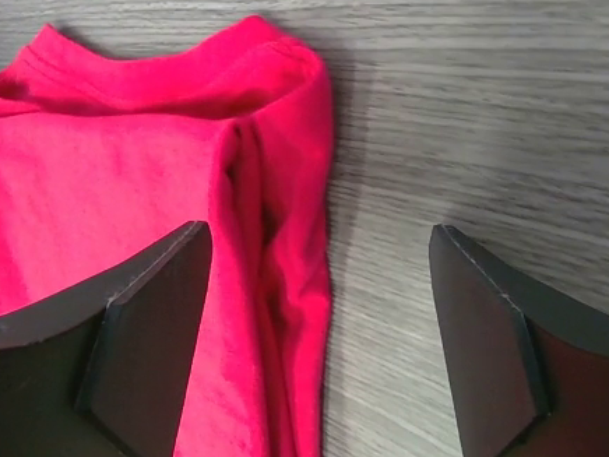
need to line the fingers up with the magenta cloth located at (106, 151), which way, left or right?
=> left
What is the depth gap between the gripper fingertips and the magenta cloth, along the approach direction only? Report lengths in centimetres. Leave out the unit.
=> 5.6
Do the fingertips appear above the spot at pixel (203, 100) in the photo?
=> no
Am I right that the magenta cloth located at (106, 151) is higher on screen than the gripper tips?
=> yes
